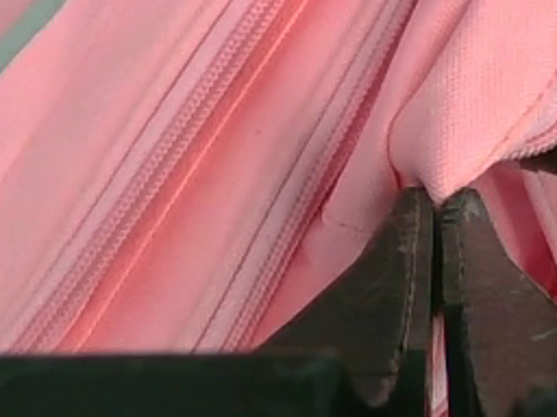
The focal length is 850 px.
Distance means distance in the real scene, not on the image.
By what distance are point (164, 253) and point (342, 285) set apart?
0.09 m

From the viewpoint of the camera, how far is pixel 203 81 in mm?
184

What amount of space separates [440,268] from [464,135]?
0.03m

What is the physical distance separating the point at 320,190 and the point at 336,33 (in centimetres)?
3.4

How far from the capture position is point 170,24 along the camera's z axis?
18.6 cm

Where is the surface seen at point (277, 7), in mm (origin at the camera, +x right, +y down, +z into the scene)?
(0, -43, 182)

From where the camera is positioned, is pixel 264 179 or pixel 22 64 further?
pixel 22 64

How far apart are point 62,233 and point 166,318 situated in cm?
2.8

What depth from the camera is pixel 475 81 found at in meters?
0.14

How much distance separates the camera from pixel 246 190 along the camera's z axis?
0.595ft

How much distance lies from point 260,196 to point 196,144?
19mm

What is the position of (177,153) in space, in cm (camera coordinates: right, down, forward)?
(-2.1, -1.2, 18.5)

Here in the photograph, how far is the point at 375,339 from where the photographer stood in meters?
0.09

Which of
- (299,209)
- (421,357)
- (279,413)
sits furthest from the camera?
(299,209)

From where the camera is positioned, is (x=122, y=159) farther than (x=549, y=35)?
Yes

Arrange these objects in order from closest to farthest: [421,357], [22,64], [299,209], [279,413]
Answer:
[279,413] < [421,357] < [299,209] < [22,64]

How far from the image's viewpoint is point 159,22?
0.19 meters

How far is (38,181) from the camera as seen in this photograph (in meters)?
0.20

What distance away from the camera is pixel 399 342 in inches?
3.29

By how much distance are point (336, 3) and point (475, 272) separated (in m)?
0.10

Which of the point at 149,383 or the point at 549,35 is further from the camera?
the point at 549,35

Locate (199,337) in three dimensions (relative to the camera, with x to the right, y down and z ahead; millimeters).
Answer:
(-15, 25, 180)

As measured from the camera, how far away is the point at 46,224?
19.2cm
